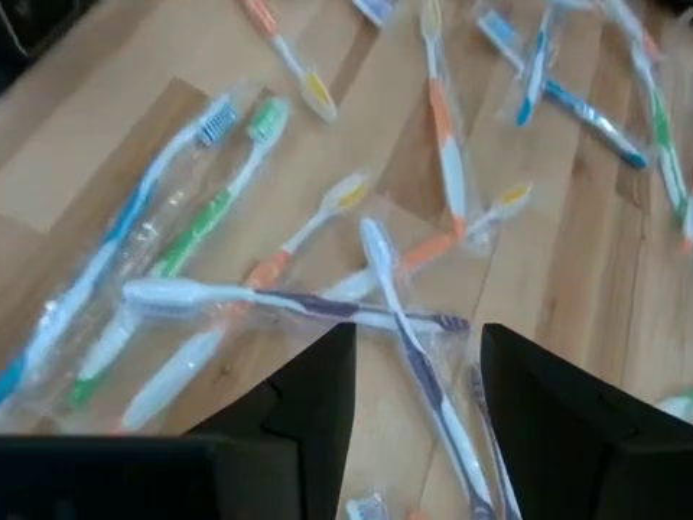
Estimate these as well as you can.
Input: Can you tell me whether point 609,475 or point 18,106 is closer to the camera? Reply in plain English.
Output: Point 609,475 is closer.
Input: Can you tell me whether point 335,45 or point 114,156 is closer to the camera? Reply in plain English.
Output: Point 114,156 is closer.
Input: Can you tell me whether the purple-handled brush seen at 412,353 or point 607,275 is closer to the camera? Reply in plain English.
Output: The purple-handled brush seen at 412,353 is closer.
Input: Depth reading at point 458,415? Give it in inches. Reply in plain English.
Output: Point 458,415 sits about 10.1 inches away.
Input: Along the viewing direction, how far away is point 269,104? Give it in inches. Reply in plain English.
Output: It's roughly 10.6 inches from the lens.
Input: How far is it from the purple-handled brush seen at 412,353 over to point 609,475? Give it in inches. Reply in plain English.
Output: ~7.6 inches
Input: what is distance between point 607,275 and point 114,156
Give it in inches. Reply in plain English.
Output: It's about 12.8 inches.
